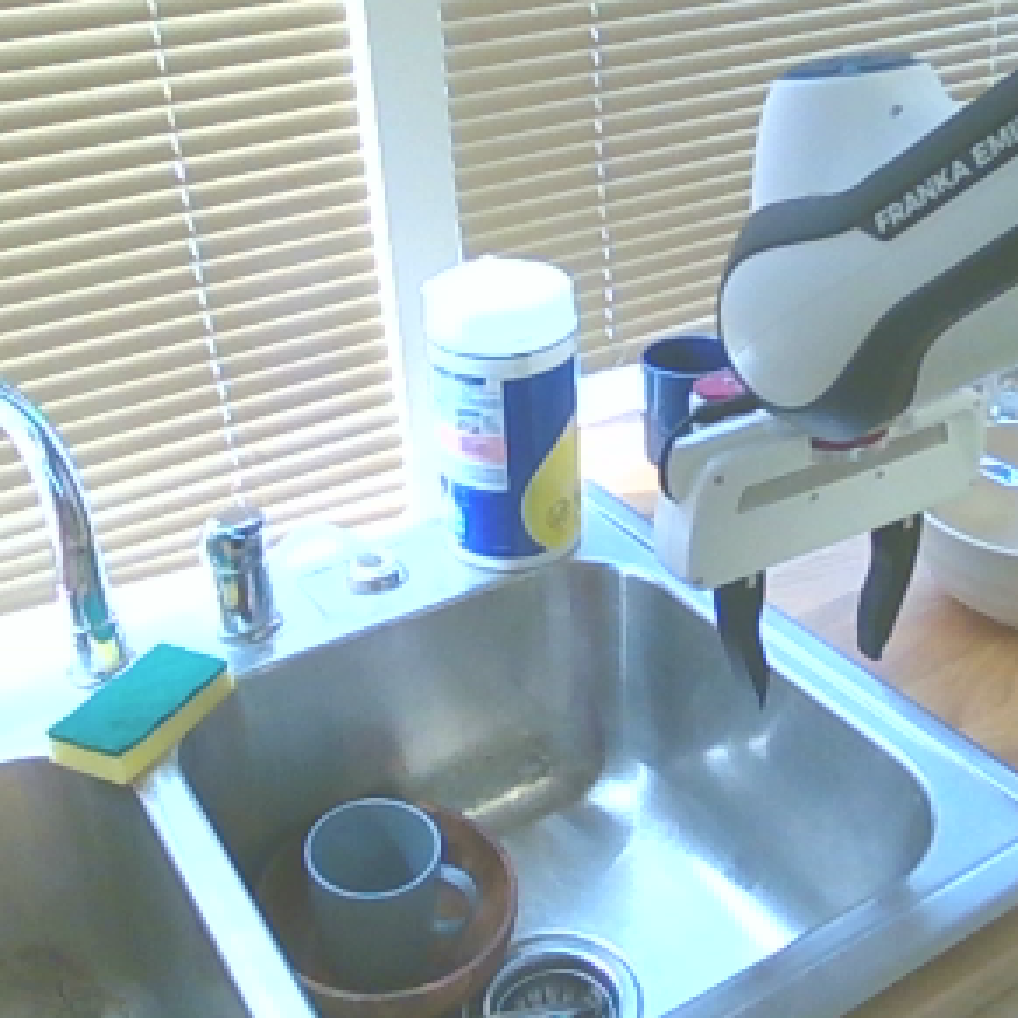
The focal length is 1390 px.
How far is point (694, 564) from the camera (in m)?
0.70
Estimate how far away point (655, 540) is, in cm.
71.6
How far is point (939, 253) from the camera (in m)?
0.49
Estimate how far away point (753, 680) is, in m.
0.76
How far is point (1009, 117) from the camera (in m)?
0.46
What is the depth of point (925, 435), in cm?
75.1
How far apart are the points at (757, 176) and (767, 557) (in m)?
0.20
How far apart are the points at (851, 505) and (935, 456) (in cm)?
5.9
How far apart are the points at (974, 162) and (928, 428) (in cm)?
30.1
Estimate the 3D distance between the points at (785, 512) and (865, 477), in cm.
5.3
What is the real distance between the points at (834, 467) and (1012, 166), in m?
0.29
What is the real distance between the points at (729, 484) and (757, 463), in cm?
1.8
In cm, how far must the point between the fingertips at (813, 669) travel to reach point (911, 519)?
10.4
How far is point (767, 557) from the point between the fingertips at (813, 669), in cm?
11.3
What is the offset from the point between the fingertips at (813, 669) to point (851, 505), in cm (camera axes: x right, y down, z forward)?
0.9, -10.0, -6.0
